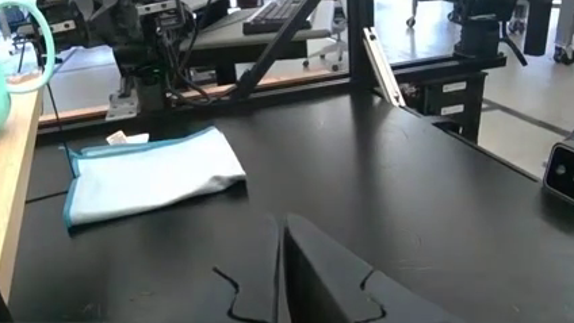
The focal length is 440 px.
depth check: the spot at pixel (535,310) vs the spot at pixel (320,168), which is farther Answer: the spot at pixel (320,168)
What's the distance to the spot at pixel (524,287) from the camera position? Round it. Answer: 0.32 m
Need to know how much deeper the spot at pixel (240,35) is than the spot at pixel (440,162). Round it. Answer: 0.51 m
the depth at the spot at pixel (558,114)? Round it. Answer: 2.44 m
